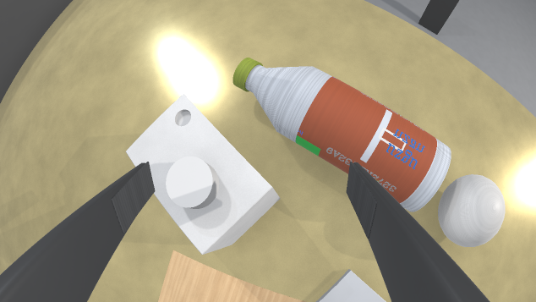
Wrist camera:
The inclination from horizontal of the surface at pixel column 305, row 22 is 0°.
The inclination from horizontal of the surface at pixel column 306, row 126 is 49°.
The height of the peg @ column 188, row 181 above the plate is 1.4 centimetres.
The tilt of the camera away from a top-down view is 17°.
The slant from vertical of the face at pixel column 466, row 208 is 43°.
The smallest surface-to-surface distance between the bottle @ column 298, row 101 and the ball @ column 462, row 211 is 2.3 centimetres.
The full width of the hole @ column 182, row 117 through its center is 1.3 centimetres.
